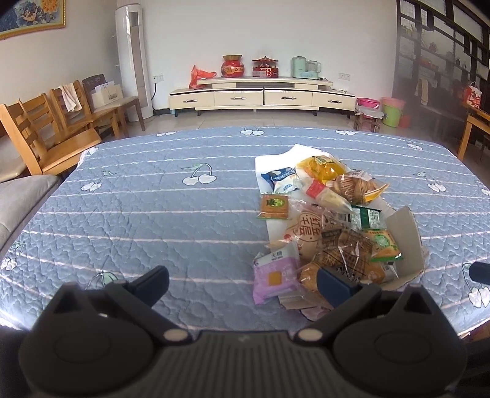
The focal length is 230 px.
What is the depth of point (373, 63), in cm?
218.1
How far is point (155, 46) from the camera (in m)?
2.205
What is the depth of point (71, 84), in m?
1.450
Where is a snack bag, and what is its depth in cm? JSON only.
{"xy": [283, 180], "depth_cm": 38.0}
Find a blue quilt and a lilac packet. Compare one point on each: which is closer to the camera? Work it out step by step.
Blue quilt: at (174, 200), depth ≈ 39.8 cm
Lilac packet: at (276, 270), depth ≈ 23.7 cm
Comparison: 23.7 < 39.8
Closer to the camera: lilac packet
